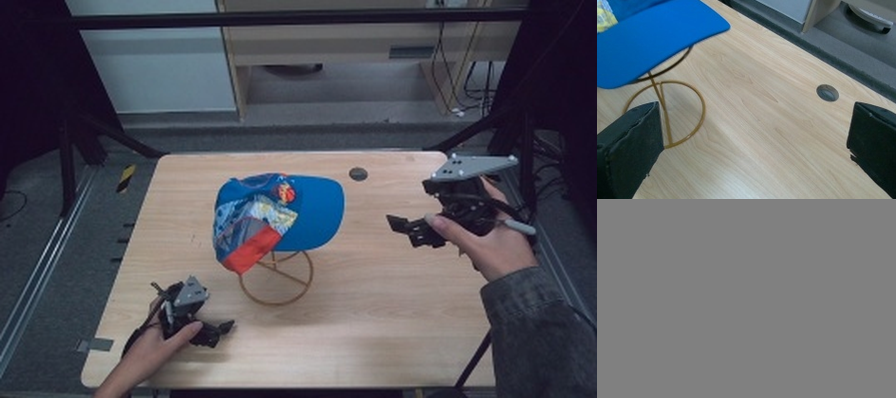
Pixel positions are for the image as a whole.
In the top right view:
- Width of the grommet at <827, 91> please.
- 4.7 centimetres
- How far is the grommet at <827, 91> from where the picture was taken?
- 46.0 centimetres
